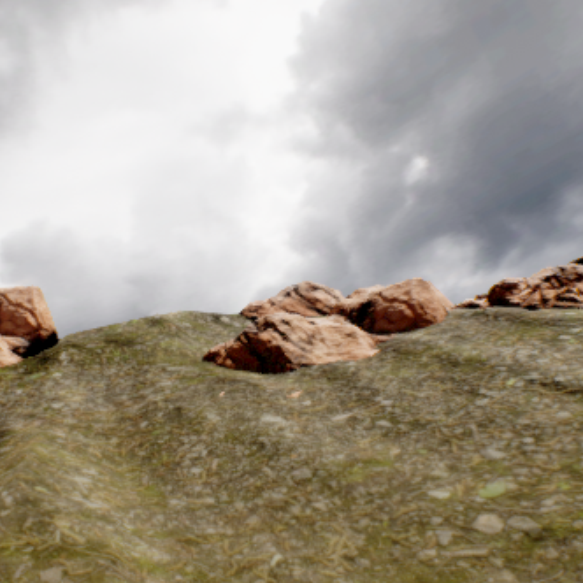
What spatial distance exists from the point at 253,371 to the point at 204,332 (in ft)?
64.7

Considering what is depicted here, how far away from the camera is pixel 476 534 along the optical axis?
84.0 feet

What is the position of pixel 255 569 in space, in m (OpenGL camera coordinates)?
(-1.75, -12.67, -25.11)

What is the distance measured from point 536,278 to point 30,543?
54.9 meters

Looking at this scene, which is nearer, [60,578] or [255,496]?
[60,578]

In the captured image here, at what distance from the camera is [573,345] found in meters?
43.6

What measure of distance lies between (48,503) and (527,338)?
3730cm

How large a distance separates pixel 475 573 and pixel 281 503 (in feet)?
34.9

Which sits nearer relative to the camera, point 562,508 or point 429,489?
point 562,508

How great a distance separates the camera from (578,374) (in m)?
37.5

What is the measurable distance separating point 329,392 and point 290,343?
38.1 ft

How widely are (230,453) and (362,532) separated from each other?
11950mm

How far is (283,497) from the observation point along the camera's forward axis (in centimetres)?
3089

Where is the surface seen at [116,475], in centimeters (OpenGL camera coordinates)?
(-1151, -1209, -3534)

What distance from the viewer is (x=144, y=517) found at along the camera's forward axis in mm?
29294

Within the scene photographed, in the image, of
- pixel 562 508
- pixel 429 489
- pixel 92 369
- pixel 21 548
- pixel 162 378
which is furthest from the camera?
pixel 92 369

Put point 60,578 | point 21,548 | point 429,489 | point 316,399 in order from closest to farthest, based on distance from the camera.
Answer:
1. point 60,578
2. point 21,548
3. point 429,489
4. point 316,399

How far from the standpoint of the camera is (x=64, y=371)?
59.2 meters

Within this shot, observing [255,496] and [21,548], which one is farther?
[255,496]

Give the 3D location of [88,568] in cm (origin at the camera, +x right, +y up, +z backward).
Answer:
(-874, -1191, -2297)

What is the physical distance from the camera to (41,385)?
5607cm

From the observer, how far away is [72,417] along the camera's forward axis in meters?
46.6

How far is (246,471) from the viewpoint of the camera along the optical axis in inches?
1346
